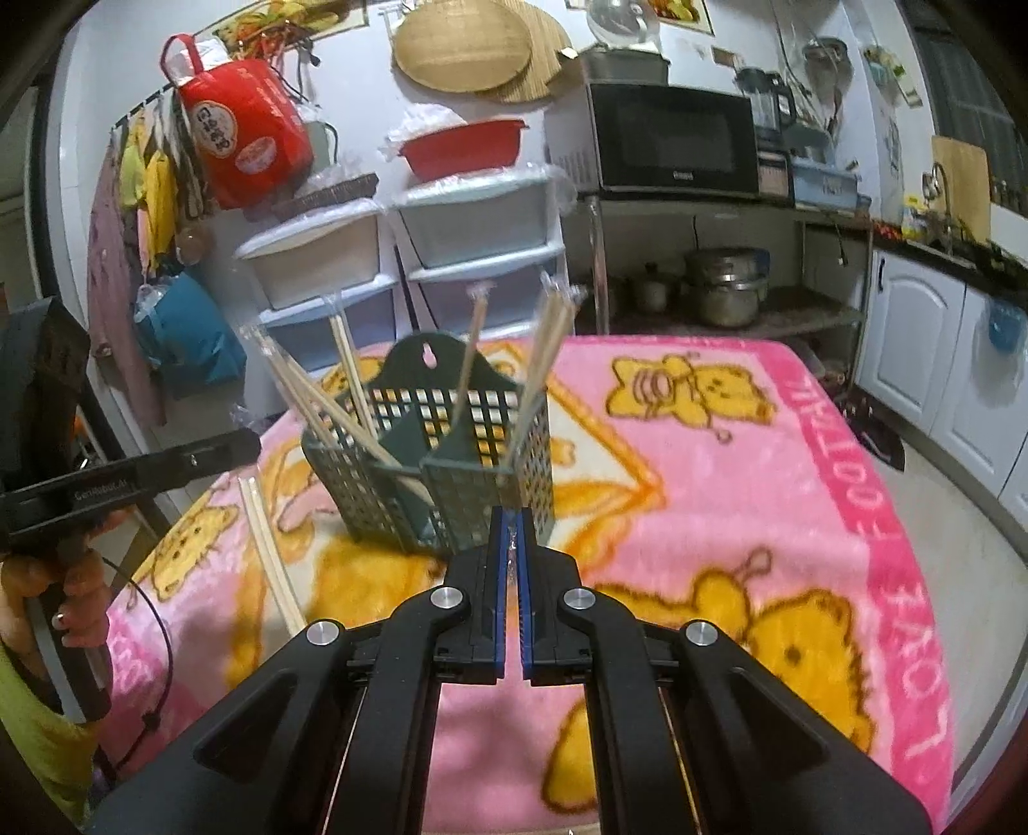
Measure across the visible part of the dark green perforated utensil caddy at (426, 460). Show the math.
True size ≈ 16.6 cm
Edge pixels: (419, 333), (432, 550)
Size in pixels = √((432 − 419)² + (550 − 333)²) = 217 px
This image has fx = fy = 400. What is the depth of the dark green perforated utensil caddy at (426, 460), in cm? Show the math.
Distance from the camera = focal length × true size ÷ size in pixels = 400 × 16.6 ÷ 217 = 30.6 cm
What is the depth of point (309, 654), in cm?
5.9
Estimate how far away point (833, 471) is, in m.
0.29
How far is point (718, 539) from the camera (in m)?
0.26
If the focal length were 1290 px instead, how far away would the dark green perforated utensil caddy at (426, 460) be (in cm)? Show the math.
Distance from the camera = focal length × true size ÷ size in pixels = 1290 × 16.6 ÷ 217 = 98.7 cm
